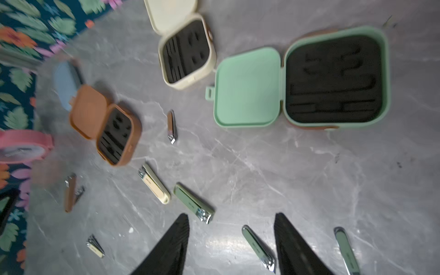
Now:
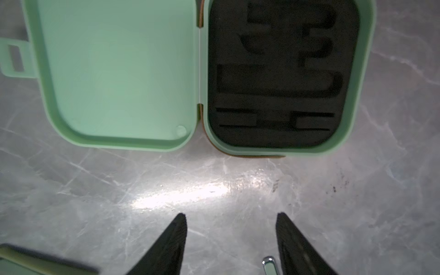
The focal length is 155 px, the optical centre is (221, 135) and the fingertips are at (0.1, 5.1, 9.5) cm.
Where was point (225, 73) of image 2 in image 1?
[295, 86]
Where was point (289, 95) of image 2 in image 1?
[336, 91]
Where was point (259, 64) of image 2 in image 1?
[315, 79]
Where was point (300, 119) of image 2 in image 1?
[347, 105]
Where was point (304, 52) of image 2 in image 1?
[344, 68]
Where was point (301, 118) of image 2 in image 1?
[348, 104]
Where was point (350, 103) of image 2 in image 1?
[385, 91]
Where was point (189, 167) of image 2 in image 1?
[273, 142]
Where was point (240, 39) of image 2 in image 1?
[303, 69]
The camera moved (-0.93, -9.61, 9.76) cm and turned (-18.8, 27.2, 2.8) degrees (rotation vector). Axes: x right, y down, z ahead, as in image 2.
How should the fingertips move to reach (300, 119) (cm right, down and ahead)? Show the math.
In image 1: (347, 105)
Lens distortion: small
Without the rotation = (347, 105) rotated by (18.8, -27.2, -2.8) degrees = (258, 56)
Parallax in y = 56 - 119 = -63 px
Pixels from centre = 56 - 135 = -79 px
Depth = (focal length * move down - pixels from centre * move ahead) / parallax = (155 * (-9.61) - (-79) * 9.76) / (-63) = (-1489.55 - (-771.04)) / (-63) = -718.51 / (-63) = 11.4 cm
Right of the camera = (x - centre x) * depth / focal length = (300 - 221) * 11.4 / 155 = 5.8 cm
Down from the camera = (y - centre y) * depth / focal length = (119 - 135) * 11.4 / 155 = -1.2 cm
Offset = (right, down, depth) - fingertips = (5.8, -1.2, 11.4) - (0.1, 5.1, 9.5) = (5.7, -6.3, 1.9) cm
Is that point where the fingertips would close? no
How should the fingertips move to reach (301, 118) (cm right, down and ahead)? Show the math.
In image 1: (348, 104)
Lens distortion: small
Without the rotation = (348, 104) rotated by (18.8, -27.2, -2.8) degrees = (259, 55)
Parallax in y = 55 - 118 = -63 px
Pixels from centre = 55 - 135 = -80 px
Depth = (focal length * move down - pixels from centre * move ahead) / parallax = (155 * (-9.61) - (-80) * 9.76) / (-63) = (-1489.55 - (-780.8)) / (-63) = -708.75 / (-63) = 11.2 cm
Right of the camera = (x - centre x) * depth / focal length = (301 - 221) * 11.2 / 155 = 5.8 cm
Down from the camera = (y - centre y) * depth / focal length = (118 - 135) * 11.2 / 155 = -1.2 cm
Offset = (right, down, depth) - fingertips = (5.8, -1.2, 11.2) - (0.1, 5.1, 9.5) = (5.7, -6.3, 1.7) cm
Is that point where the fingertips would close? no
